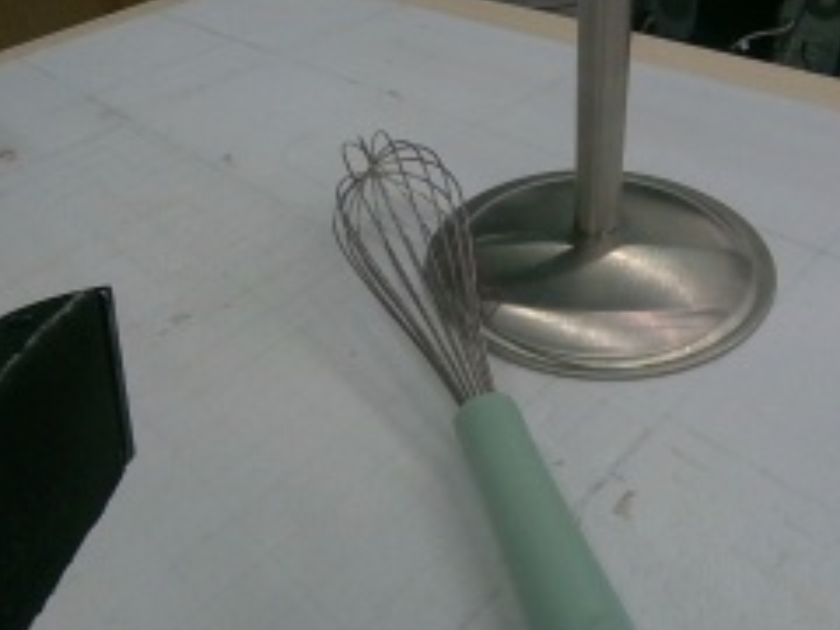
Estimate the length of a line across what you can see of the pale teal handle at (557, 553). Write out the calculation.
Physical span: about 2.1 cm
Edges: (511, 573), (582, 543)
Apparent span = sqrt((582 - 511)^2 + (573 - 543)^2) = 77 px
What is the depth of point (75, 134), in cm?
49.5
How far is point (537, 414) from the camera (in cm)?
27.0
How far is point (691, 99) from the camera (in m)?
0.445
